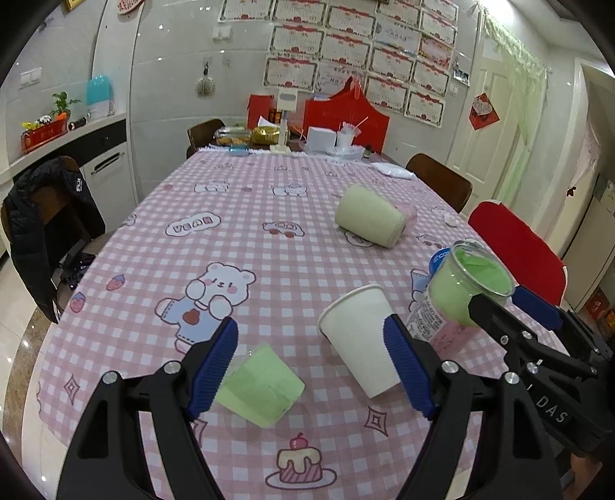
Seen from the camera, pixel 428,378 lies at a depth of 6.9 cm.
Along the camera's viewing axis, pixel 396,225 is 34.9 cm out.
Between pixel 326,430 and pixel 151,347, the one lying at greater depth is pixel 151,347.
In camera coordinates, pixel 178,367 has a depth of 7.0 cm.
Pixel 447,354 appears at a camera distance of 17.4 cm.
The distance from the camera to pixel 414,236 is 44.5 cm.
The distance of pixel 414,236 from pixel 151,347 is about 47.0 cm.
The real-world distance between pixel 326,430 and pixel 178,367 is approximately 15.3 cm.
